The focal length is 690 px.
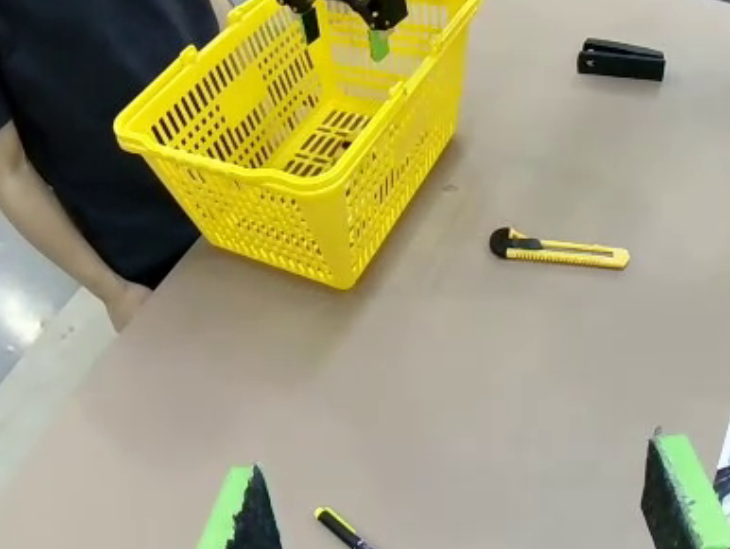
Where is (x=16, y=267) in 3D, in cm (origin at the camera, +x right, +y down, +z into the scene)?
(-118.6, -1.5, 212.0)

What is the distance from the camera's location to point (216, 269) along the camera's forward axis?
745 mm

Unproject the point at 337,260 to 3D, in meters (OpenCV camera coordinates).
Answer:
(-0.026, -0.013, 0.643)

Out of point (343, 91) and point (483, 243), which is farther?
point (343, 91)

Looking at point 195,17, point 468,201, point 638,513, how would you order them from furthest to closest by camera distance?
point 195,17, point 468,201, point 638,513

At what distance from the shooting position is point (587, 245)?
68.9 centimetres

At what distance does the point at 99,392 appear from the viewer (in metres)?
0.67

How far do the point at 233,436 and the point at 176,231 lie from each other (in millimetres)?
393

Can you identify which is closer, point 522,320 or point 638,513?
point 638,513

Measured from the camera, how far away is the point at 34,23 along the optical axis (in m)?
0.67

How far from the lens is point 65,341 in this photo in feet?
6.08

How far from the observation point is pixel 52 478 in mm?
609

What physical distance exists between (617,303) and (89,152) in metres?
0.64

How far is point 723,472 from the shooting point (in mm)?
633

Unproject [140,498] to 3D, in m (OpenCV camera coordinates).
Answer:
(-0.208, 0.206, 0.586)

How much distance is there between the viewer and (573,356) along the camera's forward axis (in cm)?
60.9

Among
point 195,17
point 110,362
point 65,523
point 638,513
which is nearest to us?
point 638,513

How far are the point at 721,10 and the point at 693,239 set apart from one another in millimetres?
528

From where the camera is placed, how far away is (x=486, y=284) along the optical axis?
2.221 ft

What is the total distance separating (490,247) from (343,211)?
185 mm

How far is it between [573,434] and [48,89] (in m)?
0.67

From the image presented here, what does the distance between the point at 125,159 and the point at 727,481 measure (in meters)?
0.80

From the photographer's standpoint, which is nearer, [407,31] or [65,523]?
[65,523]
